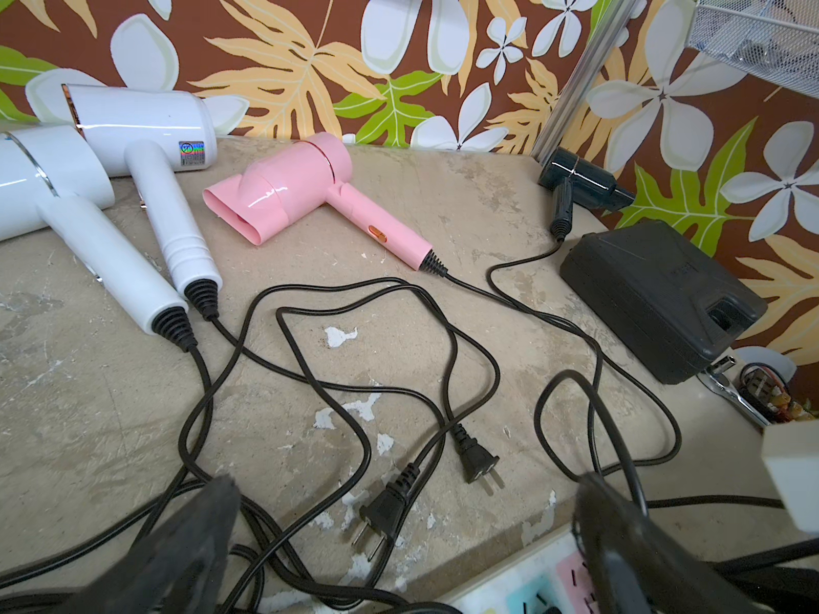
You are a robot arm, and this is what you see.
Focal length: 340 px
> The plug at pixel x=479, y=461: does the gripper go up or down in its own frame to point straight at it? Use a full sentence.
In gripper coordinates, pointing straight at the plug at pixel x=479, y=461 requires the gripper to move down.
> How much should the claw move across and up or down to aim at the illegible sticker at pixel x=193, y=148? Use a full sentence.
The in-plane displacement between the gripper axis and the illegible sticker at pixel x=193, y=148 amounts to 22.6 cm to the left and 6.0 cm up.
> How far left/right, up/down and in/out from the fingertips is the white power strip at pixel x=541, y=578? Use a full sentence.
The arm brings its fingertips to the white power strip at pixel x=541, y=578 by translating the gripper 8.1 cm to the right, 15.0 cm down and 5.4 cm forward.
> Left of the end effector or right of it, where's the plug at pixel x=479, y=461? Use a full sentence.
With respect to the fingers, the plug at pixel x=479, y=461 is located on the right.
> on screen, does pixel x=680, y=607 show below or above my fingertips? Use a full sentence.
Pixel x=680, y=607 appears below the fingertips in the photo.
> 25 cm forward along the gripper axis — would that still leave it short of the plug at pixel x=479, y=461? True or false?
False
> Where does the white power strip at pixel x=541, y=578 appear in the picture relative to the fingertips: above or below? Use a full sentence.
The white power strip at pixel x=541, y=578 appears below the fingertips in the picture.
